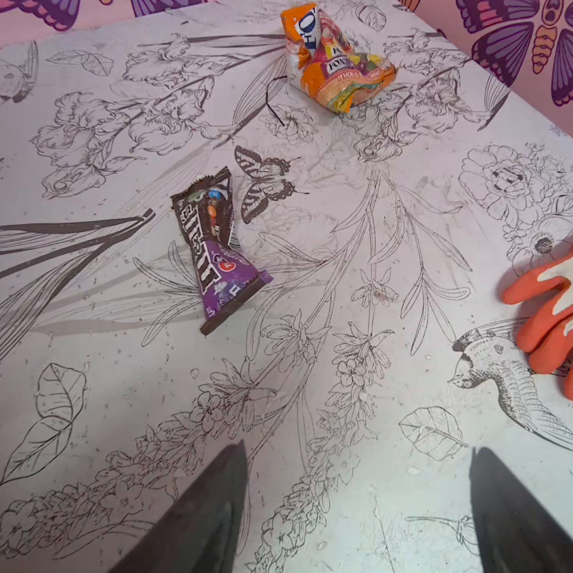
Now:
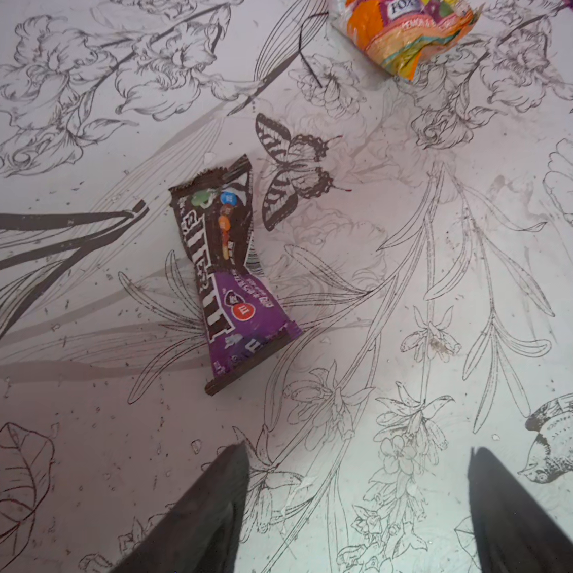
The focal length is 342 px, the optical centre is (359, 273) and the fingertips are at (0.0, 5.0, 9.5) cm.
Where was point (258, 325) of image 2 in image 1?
[239, 274]
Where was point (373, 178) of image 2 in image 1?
[326, 184]
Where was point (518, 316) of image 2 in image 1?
[443, 272]
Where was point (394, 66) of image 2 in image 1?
[335, 105]
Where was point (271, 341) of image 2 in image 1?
[248, 285]
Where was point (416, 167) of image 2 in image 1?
[358, 175]
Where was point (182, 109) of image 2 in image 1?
[179, 147]
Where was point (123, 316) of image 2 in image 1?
[137, 287]
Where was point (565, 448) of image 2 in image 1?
[485, 362]
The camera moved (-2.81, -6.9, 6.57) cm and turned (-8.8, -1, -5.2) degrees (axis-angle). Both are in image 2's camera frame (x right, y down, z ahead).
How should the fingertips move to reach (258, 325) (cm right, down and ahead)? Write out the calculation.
Same point in image 1: (239, 274)
Lens distortion: small
With the camera's turn undone = (239, 274) rotated by (8.8, 1, 5.2) degrees = (247, 211)
Shift in y = 211 − 325 = -114 px
Pixels from centre = 211 − 273 = -62 px
Depth = (focal length × move down − pixels from centre × move ahead) / shift = (342 × (-6.9) − (-62) × 6.57) / (-114) = (-2359.8 − (-407.34)) / (-114) = -1952.46 / (-114) = 17.1 cm
Right of the camera = (x − centre x) × depth / focal length = (258 − 359) × 17.1 / 342 = -5.1 cm
Down from the camera = (y − centre y) × depth / focal length = (325 − 273) × 17.1 / 342 = 2.6 cm
From the fingertips = (right, down, depth) − fingertips = (-5.1, 2.6, 17.1) − (0.0, 5.0, 9.5) = (-5.1, -2.4, 7.6) cm
Is that point where the fingertips would close? no
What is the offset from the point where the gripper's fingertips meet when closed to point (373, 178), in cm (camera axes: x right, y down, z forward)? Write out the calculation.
Same point in image 1: (326, 184)
Lens distortion: small
With the camera's turn undone = (326, 184) rotated by (8.8, 1, 5.2) degrees = (341, 123)
Shift in y = 123 − 178 = -55 px
Pixels from centre = 123 − 273 = -150 px
Depth = (focal length × move down − pixels from centre × move ahead) / shift = (342 × (-6.9) − (-150) × 6.57) / (-55) = (-2359.8 − (-985.5)) / (-55) = -1374.3 / (-55) = 25.0 cm
Right of the camera ≈ 1.0 cm
Down from the camera ≈ -6.5 cm
From the fingertips = (right, down, depth) − fingertips = (1.0, -6.5, 25.0) − (0.0, 5.0, 9.5) = (1.0, -11.5, 15.5) cm
Is that point where the fingertips would close? no
